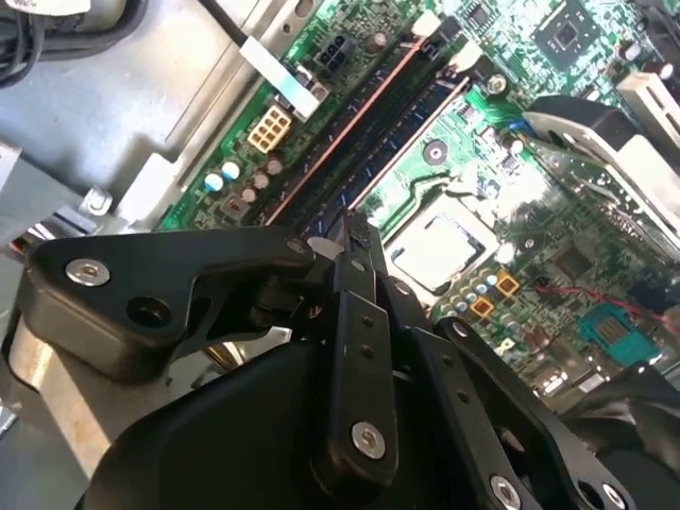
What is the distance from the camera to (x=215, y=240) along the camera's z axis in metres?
0.096

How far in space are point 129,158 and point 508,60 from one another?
0.603ft

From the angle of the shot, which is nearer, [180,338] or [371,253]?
[180,338]

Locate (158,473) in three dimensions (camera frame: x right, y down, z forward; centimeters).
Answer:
(-2.2, 2.7, 5.1)

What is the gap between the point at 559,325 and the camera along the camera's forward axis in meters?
0.254

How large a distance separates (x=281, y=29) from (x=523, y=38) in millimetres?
104

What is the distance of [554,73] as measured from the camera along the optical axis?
0.610 feet

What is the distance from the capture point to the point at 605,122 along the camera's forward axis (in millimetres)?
132

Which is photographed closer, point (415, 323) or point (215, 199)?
point (415, 323)

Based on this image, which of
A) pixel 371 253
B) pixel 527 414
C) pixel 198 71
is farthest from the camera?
pixel 198 71

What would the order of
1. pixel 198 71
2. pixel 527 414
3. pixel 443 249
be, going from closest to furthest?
pixel 527 414 < pixel 198 71 < pixel 443 249

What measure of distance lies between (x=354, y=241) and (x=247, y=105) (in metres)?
0.088

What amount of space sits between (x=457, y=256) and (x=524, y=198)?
45 millimetres

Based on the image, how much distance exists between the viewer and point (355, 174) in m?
0.186

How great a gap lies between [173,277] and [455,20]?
145mm

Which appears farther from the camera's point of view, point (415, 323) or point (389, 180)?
point (389, 180)

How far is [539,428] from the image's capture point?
88 millimetres

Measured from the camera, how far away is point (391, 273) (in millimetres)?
223

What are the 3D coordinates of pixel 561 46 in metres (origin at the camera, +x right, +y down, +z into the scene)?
(0.097, -0.090, 0.181)

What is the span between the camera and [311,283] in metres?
0.109

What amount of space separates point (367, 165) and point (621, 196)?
0.096 metres

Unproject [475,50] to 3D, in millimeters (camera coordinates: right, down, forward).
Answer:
(53, -80, 163)

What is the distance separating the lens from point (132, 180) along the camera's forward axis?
21.2cm
